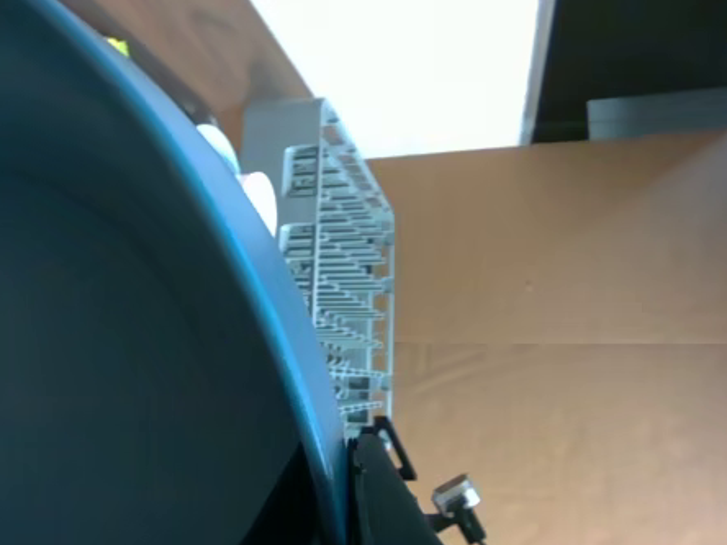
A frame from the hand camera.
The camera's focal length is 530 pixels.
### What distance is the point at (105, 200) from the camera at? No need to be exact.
I'd estimate 11 centimetres.

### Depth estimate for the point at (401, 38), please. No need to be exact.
It's roughly 77 centimetres from the lens.

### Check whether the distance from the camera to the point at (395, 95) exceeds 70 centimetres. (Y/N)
Y.

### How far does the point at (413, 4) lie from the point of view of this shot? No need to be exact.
I'd say 70 centimetres.

